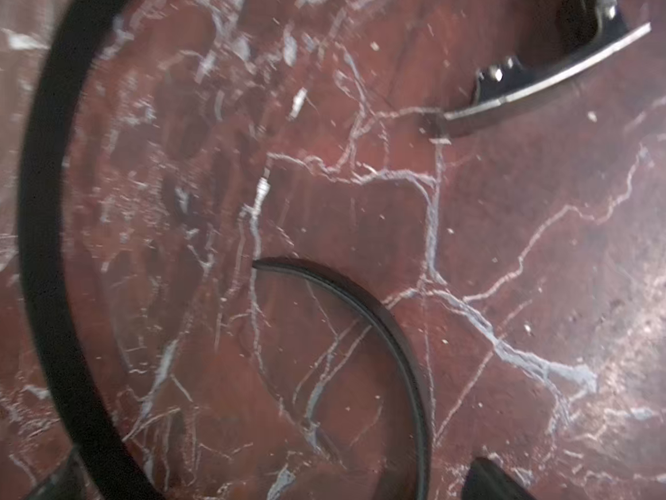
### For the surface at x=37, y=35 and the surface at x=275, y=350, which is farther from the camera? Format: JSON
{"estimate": "surface at x=37, y=35"}

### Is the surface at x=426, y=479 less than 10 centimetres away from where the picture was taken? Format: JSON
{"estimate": false}

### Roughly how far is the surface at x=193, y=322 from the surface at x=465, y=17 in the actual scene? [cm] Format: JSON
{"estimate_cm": 21.7}

